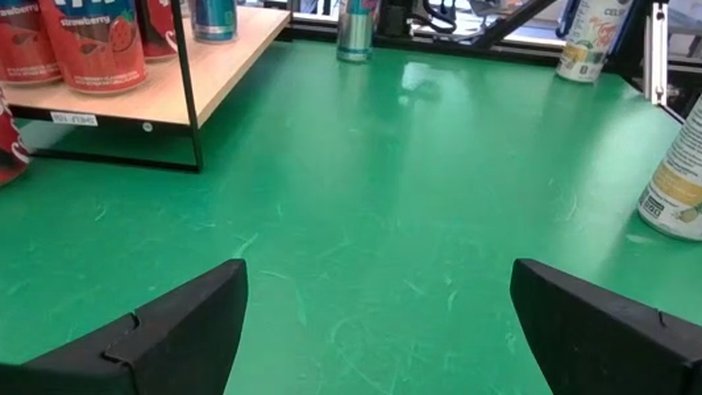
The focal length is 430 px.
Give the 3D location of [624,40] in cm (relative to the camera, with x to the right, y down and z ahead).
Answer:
(44.4, -25.5, 70.0)

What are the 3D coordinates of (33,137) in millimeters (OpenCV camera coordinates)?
(-290, -55, 379)

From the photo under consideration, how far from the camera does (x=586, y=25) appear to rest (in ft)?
2.056

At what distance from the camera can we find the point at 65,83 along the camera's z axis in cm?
35.8

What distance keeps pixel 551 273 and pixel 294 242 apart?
0.739ft

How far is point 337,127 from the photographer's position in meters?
0.464

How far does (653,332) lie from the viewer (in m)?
0.068

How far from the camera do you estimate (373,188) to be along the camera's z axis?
0.371 metres

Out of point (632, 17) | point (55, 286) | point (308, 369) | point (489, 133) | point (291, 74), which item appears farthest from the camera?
point (632, 17)

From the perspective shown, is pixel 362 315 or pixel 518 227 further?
pixel 518 227

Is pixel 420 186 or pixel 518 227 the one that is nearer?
pixel 518 227

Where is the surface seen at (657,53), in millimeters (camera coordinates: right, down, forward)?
(468, -220, 660)

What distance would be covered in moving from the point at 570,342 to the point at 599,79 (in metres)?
0.741

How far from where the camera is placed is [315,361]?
0.228 meters

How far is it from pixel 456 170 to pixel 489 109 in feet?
0.574

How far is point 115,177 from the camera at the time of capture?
0.347 m

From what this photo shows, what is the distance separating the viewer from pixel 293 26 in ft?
2.418

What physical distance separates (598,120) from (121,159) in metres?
0.556

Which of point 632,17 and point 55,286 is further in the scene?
point 632,17

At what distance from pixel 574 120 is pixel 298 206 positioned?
1.300ft

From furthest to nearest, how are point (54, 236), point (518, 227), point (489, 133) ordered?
point (489, 133) → point (518, 227) → point (54, 236)

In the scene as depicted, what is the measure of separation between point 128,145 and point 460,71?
0.485 m

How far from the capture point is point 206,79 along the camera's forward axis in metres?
0.408
